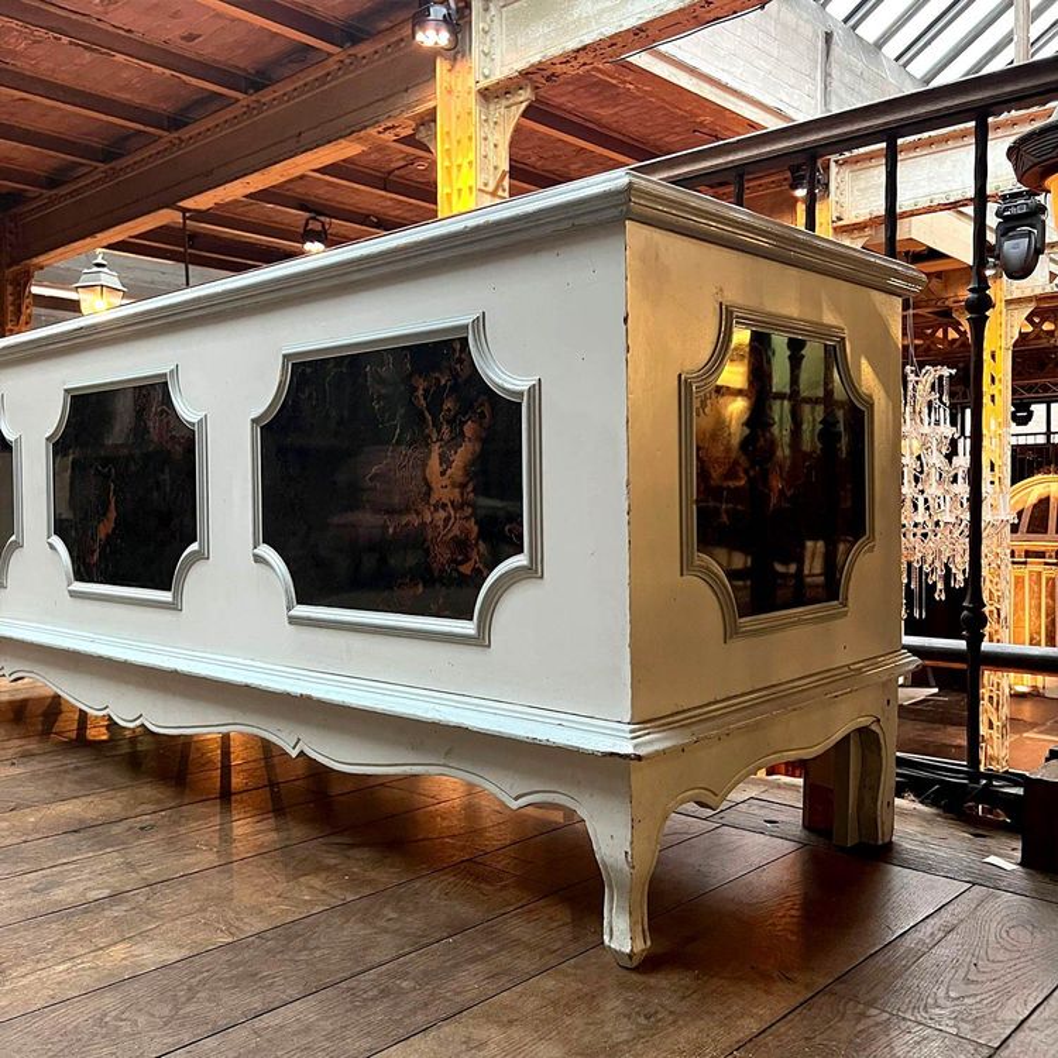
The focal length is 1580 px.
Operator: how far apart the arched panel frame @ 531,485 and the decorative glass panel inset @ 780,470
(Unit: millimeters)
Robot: 366 millimeters.
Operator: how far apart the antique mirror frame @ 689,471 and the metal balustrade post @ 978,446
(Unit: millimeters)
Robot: 706 millimeters.
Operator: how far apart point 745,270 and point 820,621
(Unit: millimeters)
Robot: 505 millimeters.
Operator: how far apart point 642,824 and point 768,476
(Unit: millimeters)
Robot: 512 millimeters.
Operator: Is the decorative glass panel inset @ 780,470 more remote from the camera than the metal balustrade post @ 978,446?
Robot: No.
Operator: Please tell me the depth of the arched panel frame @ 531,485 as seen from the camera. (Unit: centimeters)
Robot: 205.9 centimeters.
